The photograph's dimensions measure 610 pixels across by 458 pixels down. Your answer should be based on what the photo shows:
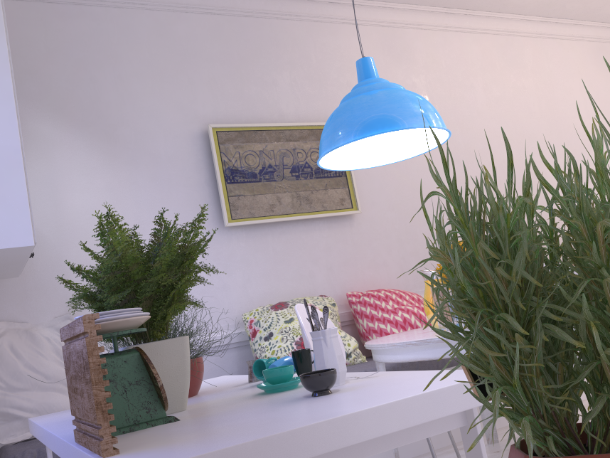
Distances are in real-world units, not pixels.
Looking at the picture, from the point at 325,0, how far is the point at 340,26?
0.21 metres

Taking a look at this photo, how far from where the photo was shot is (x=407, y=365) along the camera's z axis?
3.21 metres

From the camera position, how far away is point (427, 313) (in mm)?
2713

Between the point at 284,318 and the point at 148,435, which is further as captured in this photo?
the point at 284,318

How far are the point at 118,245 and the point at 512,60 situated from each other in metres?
4.68

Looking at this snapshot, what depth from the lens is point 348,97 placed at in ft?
8.58

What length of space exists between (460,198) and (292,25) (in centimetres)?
414

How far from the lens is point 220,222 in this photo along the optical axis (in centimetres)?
375

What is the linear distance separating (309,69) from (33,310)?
7.72ft

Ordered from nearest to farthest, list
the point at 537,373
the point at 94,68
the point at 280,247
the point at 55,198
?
the point at 537,373, the point at 55,198, the point at 94,68, the point at 280,247

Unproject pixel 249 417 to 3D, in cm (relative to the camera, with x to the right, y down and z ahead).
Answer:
(-10, 35, 117)

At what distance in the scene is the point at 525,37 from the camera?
5.44 meters

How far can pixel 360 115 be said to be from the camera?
2.45m

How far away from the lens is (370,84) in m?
2.60

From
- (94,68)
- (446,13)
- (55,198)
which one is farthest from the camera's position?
(446,13)

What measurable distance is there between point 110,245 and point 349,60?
11.2 feet

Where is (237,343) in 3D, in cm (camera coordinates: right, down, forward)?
(-39, 67, 363)

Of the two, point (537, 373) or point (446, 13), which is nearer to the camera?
point (537, 373)

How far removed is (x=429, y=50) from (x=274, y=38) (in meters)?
1.33

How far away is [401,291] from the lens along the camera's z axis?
12.9 ft

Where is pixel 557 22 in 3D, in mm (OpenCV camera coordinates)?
(2197, -1795, 5599)

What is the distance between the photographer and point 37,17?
11.5 ft

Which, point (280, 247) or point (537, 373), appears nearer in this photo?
point (537, 373)
